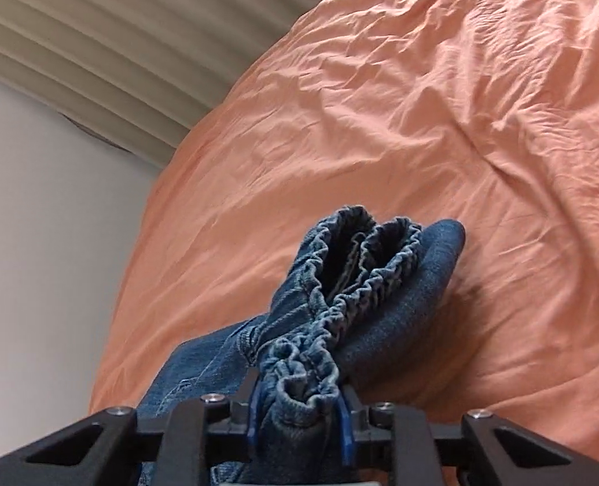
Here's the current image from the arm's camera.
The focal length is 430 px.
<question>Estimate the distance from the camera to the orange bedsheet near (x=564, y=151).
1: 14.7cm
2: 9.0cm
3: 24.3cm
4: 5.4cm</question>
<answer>3</answer>
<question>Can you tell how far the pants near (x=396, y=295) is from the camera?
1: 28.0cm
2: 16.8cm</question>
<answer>2</answer>
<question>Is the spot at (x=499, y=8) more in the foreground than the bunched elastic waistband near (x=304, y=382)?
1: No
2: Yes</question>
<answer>1</answer>
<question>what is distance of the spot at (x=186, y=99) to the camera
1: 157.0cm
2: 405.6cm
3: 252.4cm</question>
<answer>1</answer>
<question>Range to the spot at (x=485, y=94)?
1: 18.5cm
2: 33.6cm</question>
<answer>2</answer>
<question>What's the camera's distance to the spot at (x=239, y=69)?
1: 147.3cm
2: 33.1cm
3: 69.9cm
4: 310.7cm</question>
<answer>1</answer>
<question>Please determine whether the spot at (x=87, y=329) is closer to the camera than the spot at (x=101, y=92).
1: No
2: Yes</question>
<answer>2</answer>
